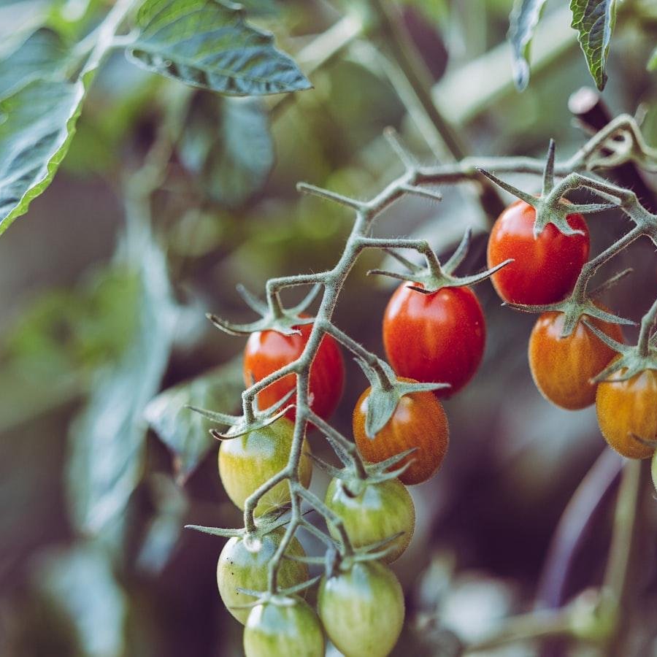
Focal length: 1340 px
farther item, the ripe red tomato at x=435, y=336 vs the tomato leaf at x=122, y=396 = the tomato leaf
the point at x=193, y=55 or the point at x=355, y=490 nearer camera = the point at x=355, y=490
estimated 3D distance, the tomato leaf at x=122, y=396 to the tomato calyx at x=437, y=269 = 6.7 inches
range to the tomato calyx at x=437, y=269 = 14.3 inches
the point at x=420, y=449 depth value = 13.9 inches
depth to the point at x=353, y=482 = 13.5 inches
